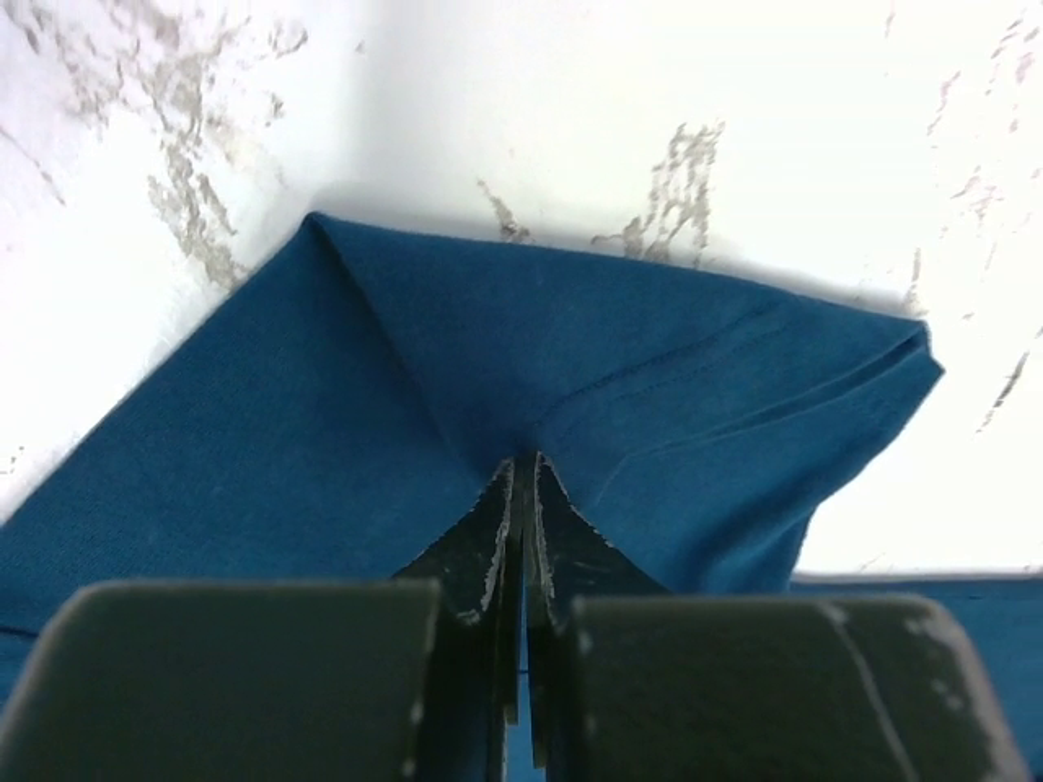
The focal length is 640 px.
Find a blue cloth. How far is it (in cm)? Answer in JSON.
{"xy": [338, 414], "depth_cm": 14.3}
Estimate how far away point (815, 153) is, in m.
0.154
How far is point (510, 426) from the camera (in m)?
0.157
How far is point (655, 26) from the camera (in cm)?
12.9
